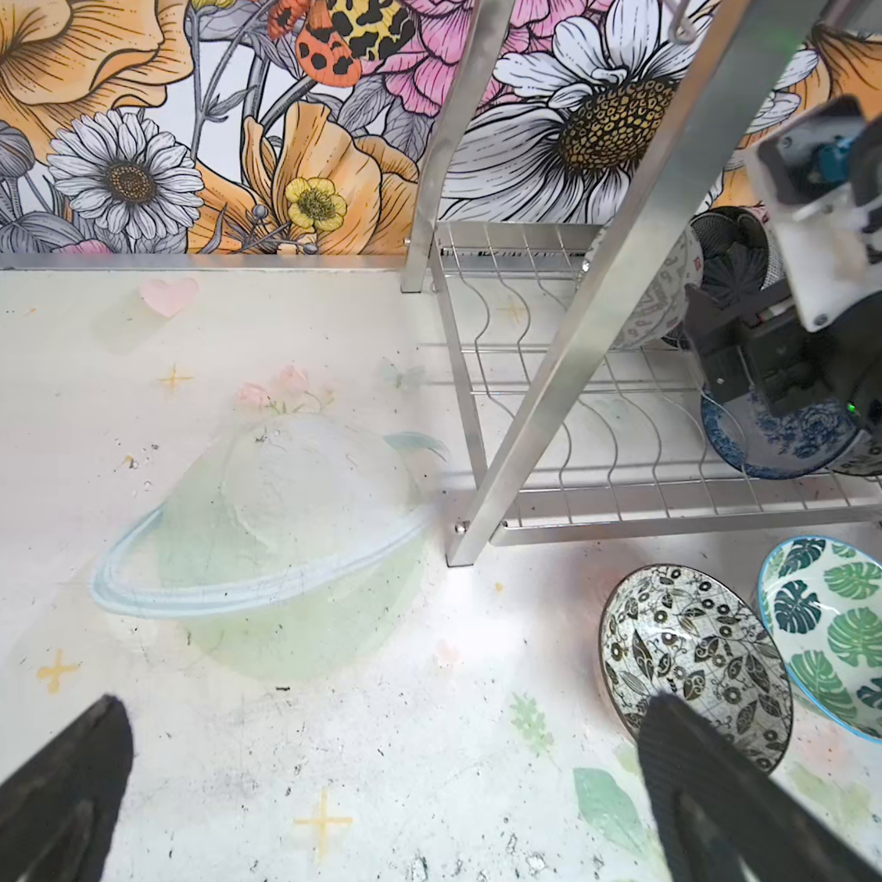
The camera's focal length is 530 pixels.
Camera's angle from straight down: 33°
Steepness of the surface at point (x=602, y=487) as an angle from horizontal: 0°
